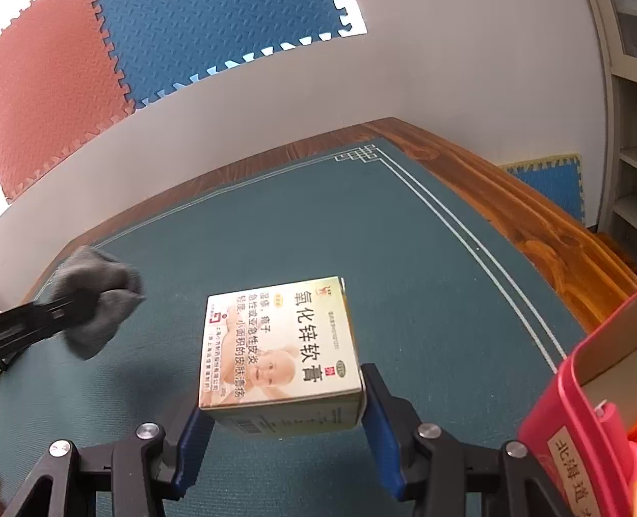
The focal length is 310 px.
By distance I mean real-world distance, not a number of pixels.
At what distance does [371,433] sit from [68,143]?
37.18 inches

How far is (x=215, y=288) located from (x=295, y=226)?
0.365ft

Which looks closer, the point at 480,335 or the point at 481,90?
the point at 480,335

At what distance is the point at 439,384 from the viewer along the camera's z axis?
0.505 ft

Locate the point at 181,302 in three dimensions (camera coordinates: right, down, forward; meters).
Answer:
(-0.134, 0.042, 0.282)

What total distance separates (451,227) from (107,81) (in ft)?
2.690

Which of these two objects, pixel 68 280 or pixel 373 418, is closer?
pixel 373 418

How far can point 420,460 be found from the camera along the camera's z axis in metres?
0.065

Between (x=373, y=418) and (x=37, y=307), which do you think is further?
(x=37, y=307)

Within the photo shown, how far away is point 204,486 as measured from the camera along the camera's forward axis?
13.0 cm

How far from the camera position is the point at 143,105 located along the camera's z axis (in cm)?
62.1

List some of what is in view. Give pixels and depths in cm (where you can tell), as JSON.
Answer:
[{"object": "pink container", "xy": [585, 401]}, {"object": "yellow-and-white ointment box", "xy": [282, 350], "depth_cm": 9.2}]

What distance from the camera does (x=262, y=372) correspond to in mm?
87

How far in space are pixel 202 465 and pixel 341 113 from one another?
2.386ft

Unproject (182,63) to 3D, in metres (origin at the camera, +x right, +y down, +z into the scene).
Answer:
(-0.305, -0.475, 0.589)

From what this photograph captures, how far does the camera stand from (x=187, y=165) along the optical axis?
0.699 meters

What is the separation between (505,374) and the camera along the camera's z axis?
0.474ft

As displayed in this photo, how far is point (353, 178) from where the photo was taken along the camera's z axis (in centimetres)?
41.4
